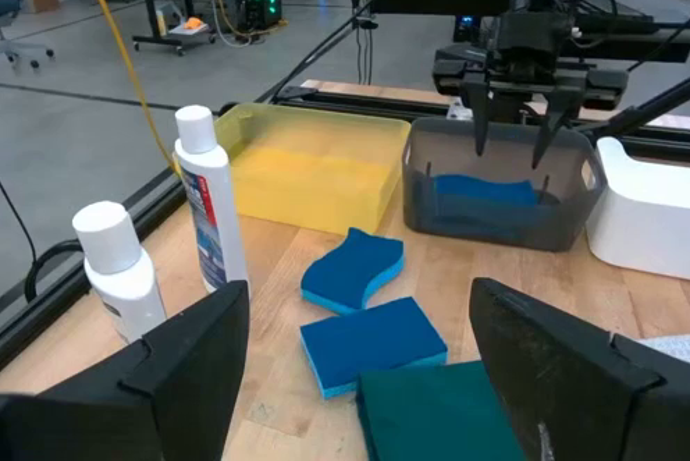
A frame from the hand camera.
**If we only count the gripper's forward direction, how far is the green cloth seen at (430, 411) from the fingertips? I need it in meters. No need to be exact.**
0.14 meters

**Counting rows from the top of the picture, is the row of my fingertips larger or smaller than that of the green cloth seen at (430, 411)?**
Smaller

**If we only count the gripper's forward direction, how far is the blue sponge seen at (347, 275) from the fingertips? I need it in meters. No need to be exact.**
0.28 meters

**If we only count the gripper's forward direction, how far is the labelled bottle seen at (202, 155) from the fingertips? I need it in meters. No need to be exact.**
0.24 meters

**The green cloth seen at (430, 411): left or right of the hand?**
Right

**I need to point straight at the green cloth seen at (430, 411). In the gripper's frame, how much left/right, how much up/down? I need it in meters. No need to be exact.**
0.07 meters right and 0.17 meters down

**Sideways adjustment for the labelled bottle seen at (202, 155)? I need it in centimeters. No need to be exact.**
10 centimeters left

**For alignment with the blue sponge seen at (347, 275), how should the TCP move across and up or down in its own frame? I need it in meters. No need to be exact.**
0.02 meters right and 0.14 meters down

